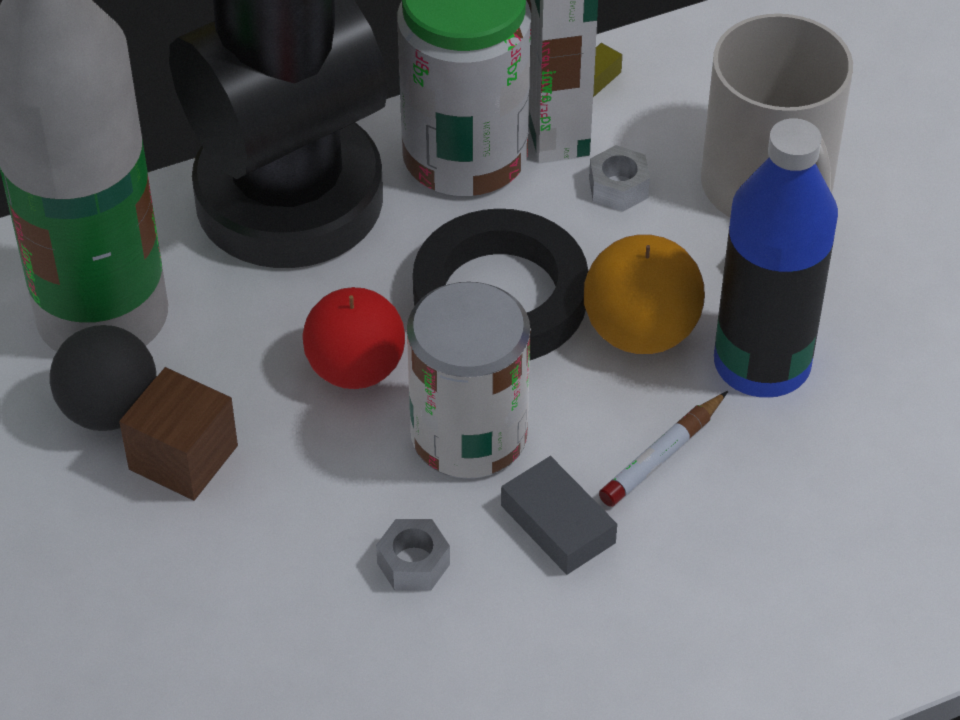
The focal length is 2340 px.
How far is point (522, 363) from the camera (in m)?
1.402
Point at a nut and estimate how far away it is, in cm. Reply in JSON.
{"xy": [623, 167], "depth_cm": 162.3}
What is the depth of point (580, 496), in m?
1.431
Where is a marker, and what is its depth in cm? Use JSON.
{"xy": [659, 451], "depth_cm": 146.3}
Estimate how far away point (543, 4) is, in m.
1.523
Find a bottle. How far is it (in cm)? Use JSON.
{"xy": [776, 267], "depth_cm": 140.9}
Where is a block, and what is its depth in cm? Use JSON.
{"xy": [558, 515], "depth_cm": 142.2}
